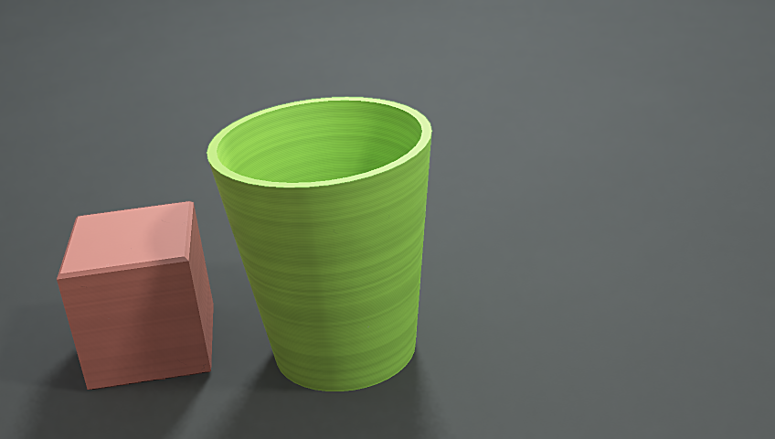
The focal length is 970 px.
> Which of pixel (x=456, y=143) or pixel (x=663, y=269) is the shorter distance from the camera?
pixel (x=663, y=269)
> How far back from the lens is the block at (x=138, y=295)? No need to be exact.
roughly 32 cm
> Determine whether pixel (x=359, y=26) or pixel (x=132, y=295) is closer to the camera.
pixel (x=132, y=295)
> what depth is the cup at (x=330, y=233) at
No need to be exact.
roughly 29 cm
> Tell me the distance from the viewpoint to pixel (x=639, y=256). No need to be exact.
roughly 39 cm
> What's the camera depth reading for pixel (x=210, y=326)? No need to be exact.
roughly 36 cm
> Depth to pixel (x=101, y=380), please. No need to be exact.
roughly 34 cm
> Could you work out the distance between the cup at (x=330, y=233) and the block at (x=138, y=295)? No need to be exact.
roughly 8 cm
